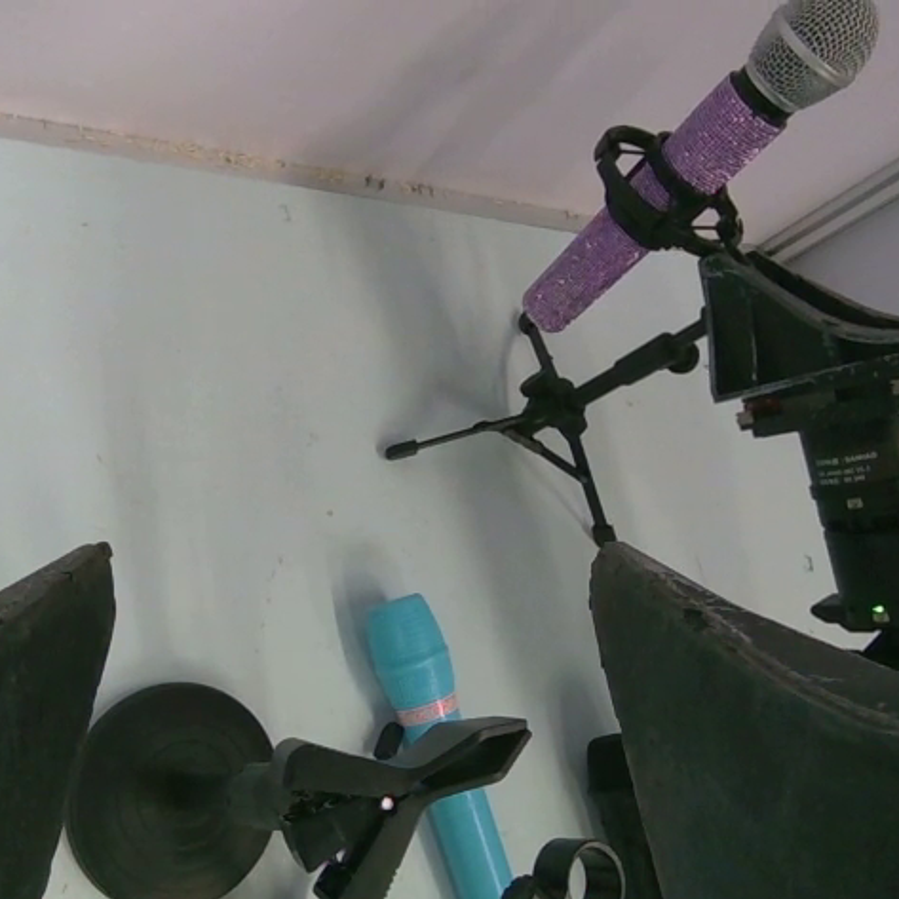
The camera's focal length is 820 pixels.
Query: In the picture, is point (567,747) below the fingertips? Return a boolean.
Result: True
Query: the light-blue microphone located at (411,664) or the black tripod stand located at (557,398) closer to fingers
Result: The light-blue microphone
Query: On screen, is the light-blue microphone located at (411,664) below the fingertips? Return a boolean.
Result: True
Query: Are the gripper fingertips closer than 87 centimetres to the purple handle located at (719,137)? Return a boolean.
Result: True
